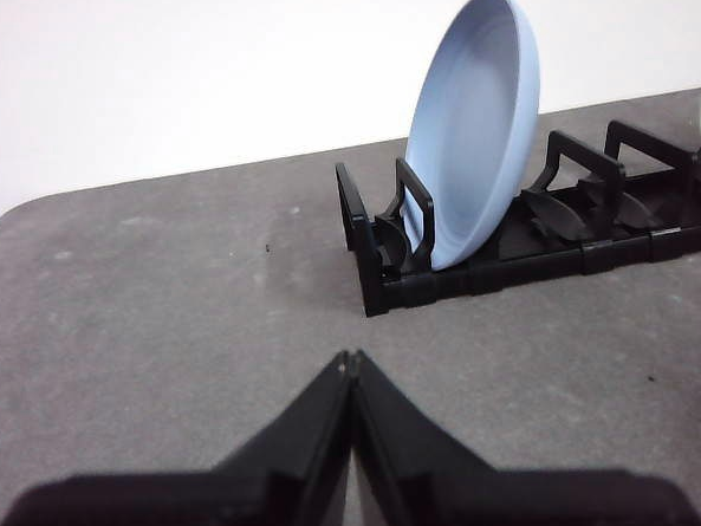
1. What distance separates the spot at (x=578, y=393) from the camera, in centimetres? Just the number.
29.6
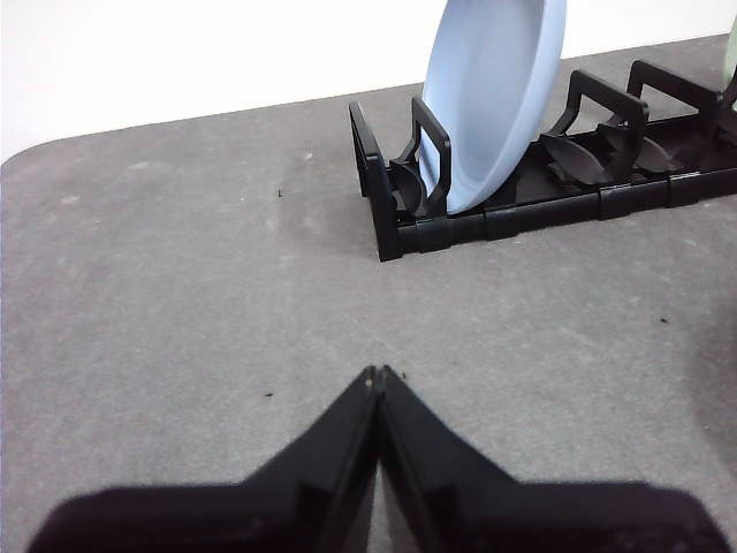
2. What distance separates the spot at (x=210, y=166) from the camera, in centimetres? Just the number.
55.6
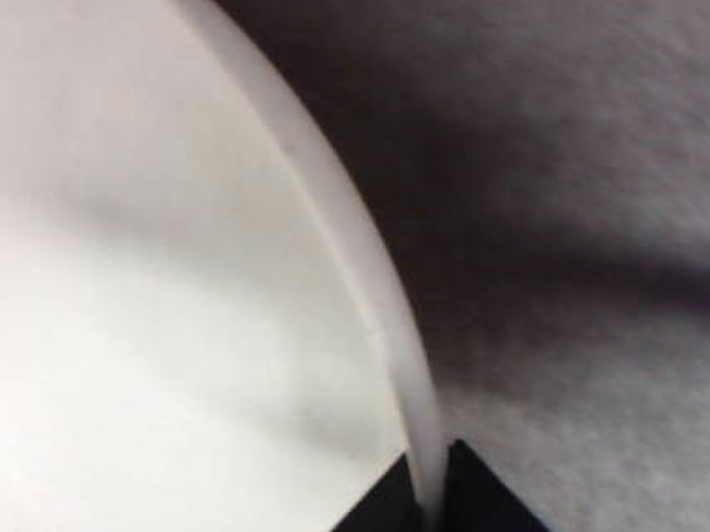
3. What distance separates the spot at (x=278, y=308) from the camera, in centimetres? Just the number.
15.2
